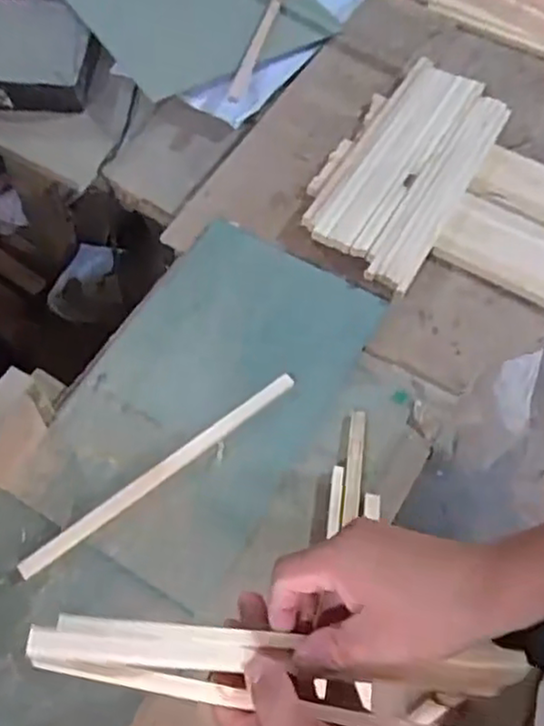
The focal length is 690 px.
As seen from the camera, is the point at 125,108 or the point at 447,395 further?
the point at 125,108

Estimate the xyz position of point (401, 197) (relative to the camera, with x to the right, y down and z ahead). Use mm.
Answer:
(139, -178, 773)

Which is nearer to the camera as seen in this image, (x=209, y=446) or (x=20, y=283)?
(x=209, y=446)

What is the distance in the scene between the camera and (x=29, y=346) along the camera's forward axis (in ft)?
3.962

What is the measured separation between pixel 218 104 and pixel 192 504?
0.533 metres

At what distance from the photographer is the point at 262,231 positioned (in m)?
0.786

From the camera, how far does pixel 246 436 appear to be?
0.638 metres

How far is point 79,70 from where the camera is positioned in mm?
895

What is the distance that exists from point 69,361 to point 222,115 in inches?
21.44

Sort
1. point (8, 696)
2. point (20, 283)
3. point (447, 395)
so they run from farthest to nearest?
point (20, 283) > point (447, 395) > point (8, 696)

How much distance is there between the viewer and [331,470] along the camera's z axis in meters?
0.643

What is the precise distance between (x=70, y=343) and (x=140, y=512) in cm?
68.5

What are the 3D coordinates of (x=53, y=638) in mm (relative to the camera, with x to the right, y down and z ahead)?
(-123, 154, 373)

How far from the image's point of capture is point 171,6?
1076 mm

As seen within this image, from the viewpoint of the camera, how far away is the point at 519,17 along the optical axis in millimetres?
937

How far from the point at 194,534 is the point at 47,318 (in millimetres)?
724

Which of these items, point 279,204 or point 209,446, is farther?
point 279,204

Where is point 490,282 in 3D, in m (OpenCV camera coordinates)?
(0.230, -0.084, 0.757)

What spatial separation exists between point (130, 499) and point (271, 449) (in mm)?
137

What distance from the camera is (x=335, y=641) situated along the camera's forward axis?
397 mm

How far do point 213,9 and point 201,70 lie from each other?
0.125 metres

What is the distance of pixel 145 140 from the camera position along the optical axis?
2.910 ft

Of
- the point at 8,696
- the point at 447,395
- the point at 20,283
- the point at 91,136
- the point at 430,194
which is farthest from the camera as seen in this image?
the point at 20,283
